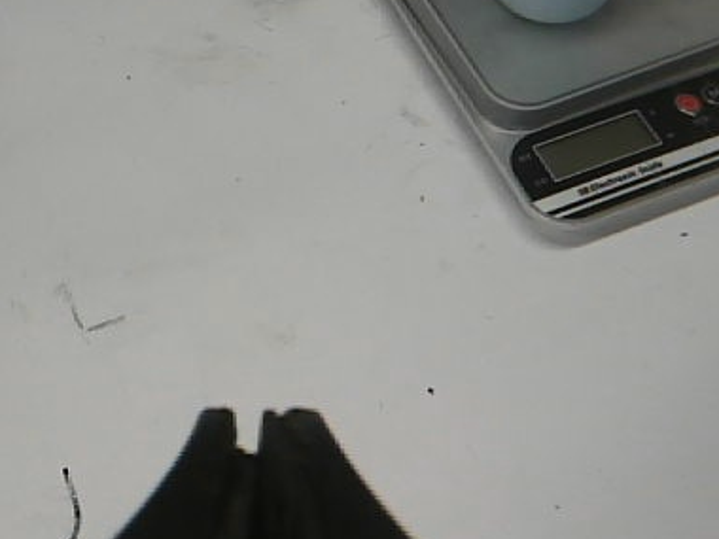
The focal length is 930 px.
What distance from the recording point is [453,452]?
1.236 ft

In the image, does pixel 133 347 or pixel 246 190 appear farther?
pixel 246 190

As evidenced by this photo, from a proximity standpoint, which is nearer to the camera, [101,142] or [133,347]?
[133,347]

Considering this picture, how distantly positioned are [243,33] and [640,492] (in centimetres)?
29.2

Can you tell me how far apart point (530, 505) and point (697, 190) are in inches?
6.48

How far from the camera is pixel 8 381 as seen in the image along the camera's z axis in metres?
0.381

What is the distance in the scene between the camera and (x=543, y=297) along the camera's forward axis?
16.30 inches

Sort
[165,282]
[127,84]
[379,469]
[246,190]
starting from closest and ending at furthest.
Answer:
[379,469]
[165,282]
[246,190]
[127,84]

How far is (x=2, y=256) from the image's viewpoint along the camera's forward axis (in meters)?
0.411

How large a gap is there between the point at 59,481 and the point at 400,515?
0.443 ft

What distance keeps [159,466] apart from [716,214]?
0.889 feet

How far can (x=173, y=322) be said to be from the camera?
0.399 meters

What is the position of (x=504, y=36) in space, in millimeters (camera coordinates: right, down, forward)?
(66, -108, 439)

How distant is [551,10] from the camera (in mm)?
433

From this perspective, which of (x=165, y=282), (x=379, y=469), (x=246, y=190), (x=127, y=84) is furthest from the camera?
(x=127, y=84)

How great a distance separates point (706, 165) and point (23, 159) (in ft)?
1.036

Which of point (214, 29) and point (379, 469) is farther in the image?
point (214, 29)

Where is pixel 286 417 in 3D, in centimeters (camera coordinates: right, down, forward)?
(-0.9, 1.9, 12.0)

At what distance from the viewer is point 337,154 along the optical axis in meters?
0.448

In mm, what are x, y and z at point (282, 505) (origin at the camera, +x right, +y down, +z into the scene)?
(-8, 26, 102)

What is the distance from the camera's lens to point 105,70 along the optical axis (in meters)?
0.468

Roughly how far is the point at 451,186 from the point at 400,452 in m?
0.133

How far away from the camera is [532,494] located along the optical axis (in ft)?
1.213
